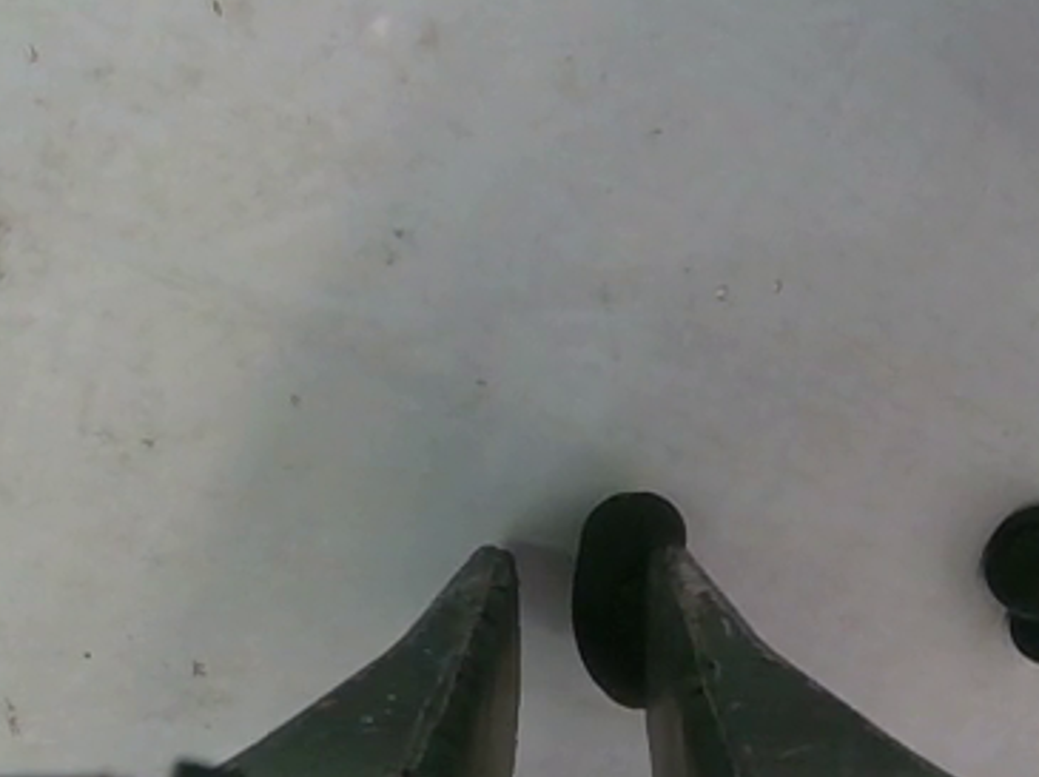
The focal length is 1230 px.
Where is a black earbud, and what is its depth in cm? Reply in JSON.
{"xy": [624, 593], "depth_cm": 15.5}
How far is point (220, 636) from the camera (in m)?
0.140
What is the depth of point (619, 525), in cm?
15.5
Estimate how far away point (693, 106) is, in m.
0.142
